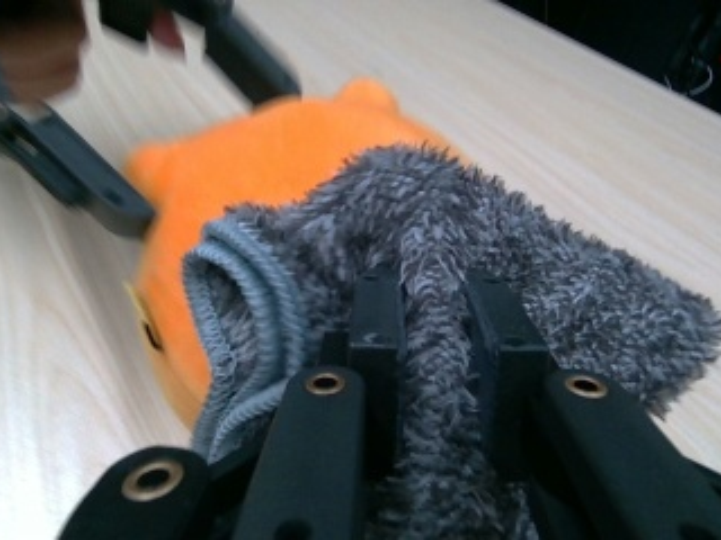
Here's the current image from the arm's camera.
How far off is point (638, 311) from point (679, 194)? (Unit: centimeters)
29.3 cm.
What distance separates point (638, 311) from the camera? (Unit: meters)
0.094 m.
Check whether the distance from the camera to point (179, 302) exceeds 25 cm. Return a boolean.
False
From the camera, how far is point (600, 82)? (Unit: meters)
0.454 m.
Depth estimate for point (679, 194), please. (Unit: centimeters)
32.8 cm.
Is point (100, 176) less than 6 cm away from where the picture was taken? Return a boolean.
False
